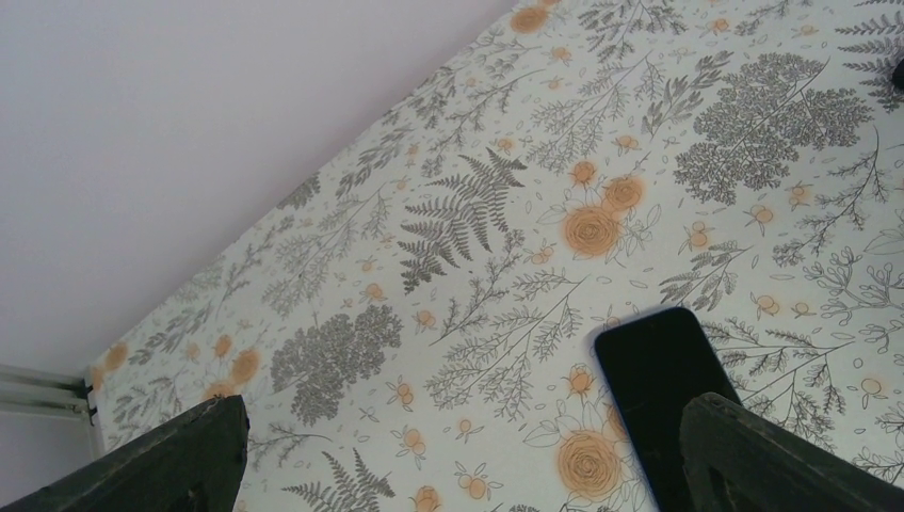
Operator: Can you tell me the distance from the gripper's fingers to the black phone at pixel column 660, row 365? [cm]
Robot: 25.3 cm
